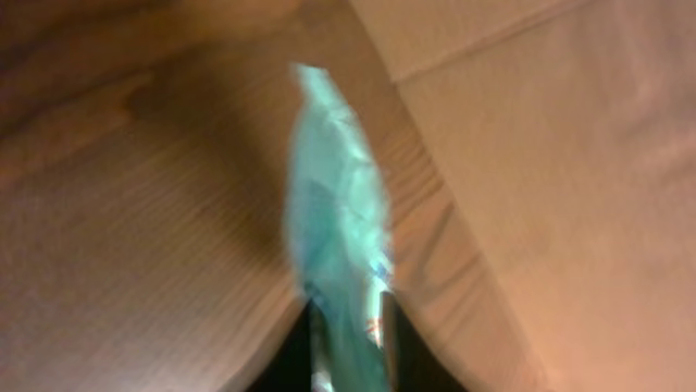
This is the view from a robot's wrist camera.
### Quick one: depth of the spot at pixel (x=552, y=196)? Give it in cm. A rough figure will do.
roughly 29 cm

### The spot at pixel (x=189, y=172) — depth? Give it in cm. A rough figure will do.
roughly 18 cm

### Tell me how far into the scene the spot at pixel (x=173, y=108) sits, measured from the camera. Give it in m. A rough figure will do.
roughly 0.18 m

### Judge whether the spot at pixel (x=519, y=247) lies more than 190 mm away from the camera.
yes

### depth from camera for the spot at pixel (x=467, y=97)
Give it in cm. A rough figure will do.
roughly 27 cm

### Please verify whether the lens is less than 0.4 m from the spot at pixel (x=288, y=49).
yes

